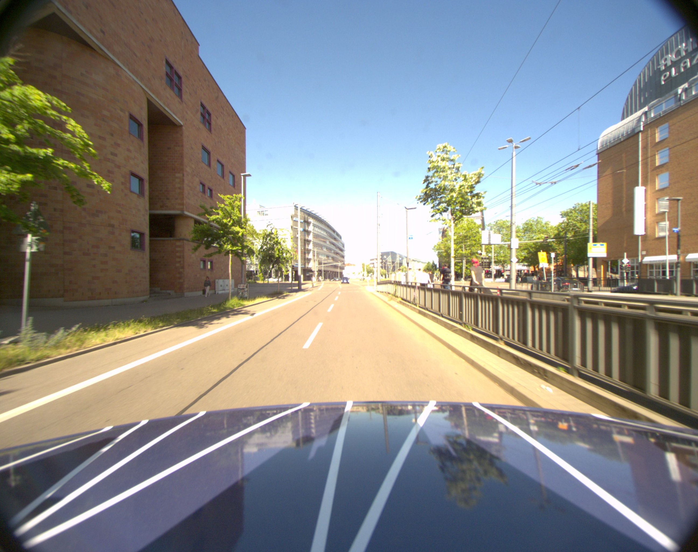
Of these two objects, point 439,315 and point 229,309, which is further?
point 229,309

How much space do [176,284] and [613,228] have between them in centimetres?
5170

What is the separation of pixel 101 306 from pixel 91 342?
902cm

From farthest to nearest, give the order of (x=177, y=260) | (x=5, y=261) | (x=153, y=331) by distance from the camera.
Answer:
(x=177, y=260) > (x=5, y=261) > (x=153, y=331)

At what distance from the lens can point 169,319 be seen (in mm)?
10107

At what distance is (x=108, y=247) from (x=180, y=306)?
4524 mm

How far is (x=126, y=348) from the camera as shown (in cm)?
638

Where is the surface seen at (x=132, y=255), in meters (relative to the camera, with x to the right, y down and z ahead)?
(-12.46, -1.35, 14.00)

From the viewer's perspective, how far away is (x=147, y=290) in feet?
51.0

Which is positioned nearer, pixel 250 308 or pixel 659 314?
pixel 659 314

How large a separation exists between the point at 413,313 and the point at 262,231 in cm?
6441

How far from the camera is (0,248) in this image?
10944mm

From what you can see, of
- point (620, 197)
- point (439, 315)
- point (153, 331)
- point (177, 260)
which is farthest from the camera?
point (620, 197)

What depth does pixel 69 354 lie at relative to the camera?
217 inches

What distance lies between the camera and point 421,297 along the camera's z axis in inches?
354

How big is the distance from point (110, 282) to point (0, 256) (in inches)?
147

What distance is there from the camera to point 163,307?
1353cm

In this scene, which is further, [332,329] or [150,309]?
[150,309]

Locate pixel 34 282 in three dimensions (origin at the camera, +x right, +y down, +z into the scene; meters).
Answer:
(-14.41, 0.18, 11.19)

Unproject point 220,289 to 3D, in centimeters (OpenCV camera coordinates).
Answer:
(-1227, 96, 2308)

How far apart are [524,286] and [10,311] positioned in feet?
108

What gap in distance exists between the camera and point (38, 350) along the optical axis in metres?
5.15

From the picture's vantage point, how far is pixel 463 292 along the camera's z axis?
22904mm
